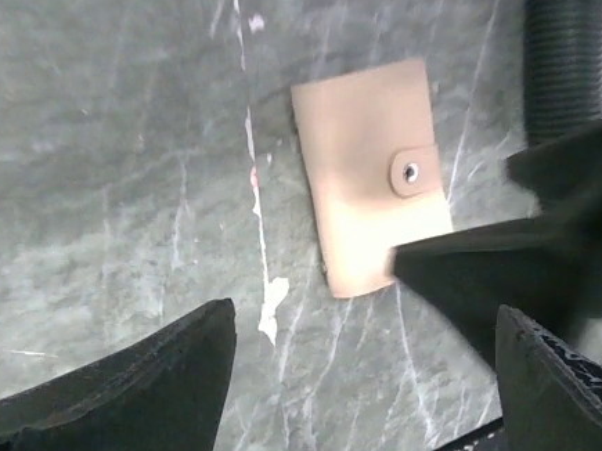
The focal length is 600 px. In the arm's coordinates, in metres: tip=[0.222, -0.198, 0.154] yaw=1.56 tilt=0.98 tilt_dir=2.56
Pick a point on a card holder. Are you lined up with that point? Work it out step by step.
Card holder: at (363, 109)
Going straight down, the gripper lands at: (169, 255)
Gap right in the image ≈ 0.079 m
Gap up in the image ≈ 0.066 m
Image right, in the arm's axes = (cos(yaw), sin(yaw)) = (cos(1.56), sin(1.56)) = (0.011, 1.000)
Image up, in the arm's axes = (-sin(yaw), cos(yaw)) = (-1.000, 0.011)
Move = gap right × image right + gap up × image up = 0.079 × (0.011, 1.000) + 0.066 × (-1.000, 0.011) = (-0.065, 0.080) m
New position = tip + move = (0.222, -0.198) + (-0.065, 0.080) = (0.157, -0.118) m
Distance to move = √((-0.065)² + 0.080²) = 0.103 m
Lined up (within 0.02 m)? 0.103 ≥ 0.02, so no
